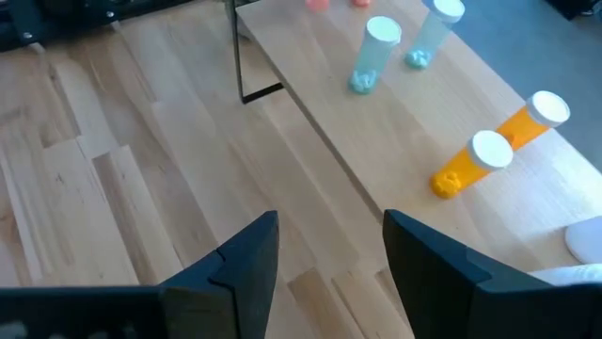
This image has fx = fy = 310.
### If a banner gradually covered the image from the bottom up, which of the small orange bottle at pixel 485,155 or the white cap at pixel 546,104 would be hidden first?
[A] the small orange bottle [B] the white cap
[A]

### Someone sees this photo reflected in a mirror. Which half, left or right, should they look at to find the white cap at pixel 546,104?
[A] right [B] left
[B]

